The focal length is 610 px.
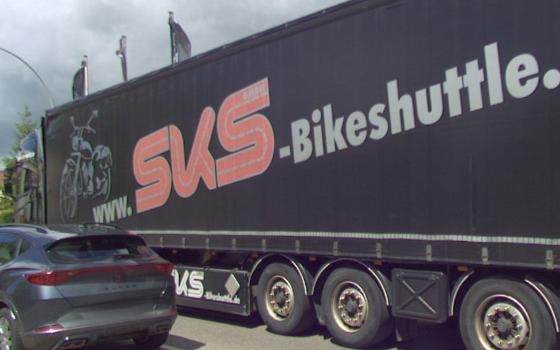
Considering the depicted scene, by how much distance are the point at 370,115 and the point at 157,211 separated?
15.9 feet

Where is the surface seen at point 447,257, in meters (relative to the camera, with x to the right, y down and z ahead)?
(1.69, 0.81, 6.09)

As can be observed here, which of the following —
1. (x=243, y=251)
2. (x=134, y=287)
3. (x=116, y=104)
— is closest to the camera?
(x=134, y=287)

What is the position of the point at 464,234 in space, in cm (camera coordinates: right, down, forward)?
(185, 57, 598)

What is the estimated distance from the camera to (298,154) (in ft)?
25.5

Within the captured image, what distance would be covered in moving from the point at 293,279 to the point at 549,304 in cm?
339

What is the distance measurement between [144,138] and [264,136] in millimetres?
3236

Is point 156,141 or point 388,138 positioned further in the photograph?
point 156,141

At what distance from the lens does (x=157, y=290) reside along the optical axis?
19.9 feet

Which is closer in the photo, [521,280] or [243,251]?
[521,280]

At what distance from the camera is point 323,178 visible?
739 centimetres

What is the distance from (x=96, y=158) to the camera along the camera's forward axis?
1221 cm

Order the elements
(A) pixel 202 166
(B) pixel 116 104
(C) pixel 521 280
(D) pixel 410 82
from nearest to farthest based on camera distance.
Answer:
(C) pixel 521 280 < (D) pixel 410 82 < (A) pixel 202 166 < (B) pixel 116 104

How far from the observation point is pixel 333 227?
24.0ft

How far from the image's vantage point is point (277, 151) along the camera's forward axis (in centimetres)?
808

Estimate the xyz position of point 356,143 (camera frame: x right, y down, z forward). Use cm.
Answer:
(88, -35, 707)

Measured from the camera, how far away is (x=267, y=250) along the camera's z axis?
8.14 m

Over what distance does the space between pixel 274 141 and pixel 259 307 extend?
2370 mm

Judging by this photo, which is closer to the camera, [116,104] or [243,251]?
[243,251]

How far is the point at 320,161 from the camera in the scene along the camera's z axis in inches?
292

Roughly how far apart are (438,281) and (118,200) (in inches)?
278

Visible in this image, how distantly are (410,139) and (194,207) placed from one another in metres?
4.16

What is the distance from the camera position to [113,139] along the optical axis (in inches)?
467
